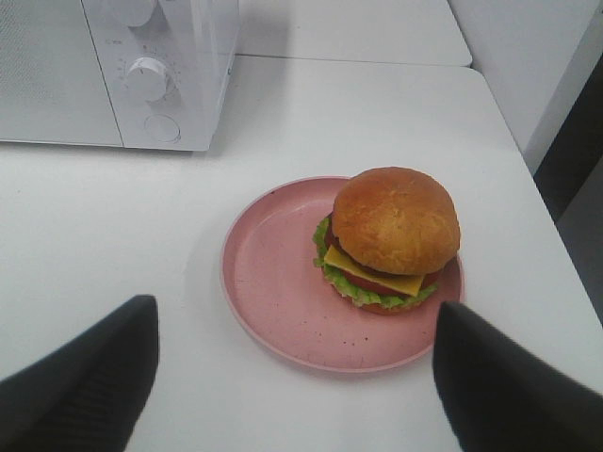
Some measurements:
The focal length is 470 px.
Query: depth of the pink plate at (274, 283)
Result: Roughly 40.1 cm.
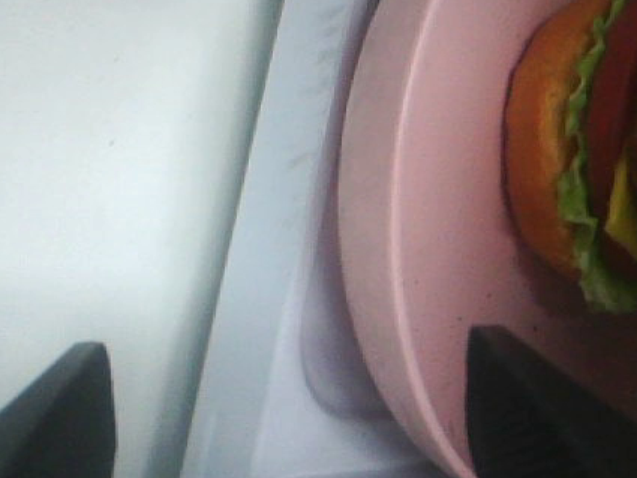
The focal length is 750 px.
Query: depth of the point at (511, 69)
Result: Roughly 26.7 cm.
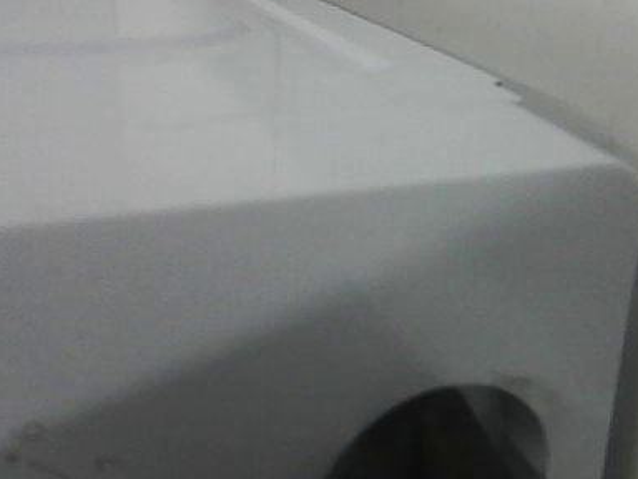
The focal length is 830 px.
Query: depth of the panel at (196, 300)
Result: Roughly 8.7 cm.
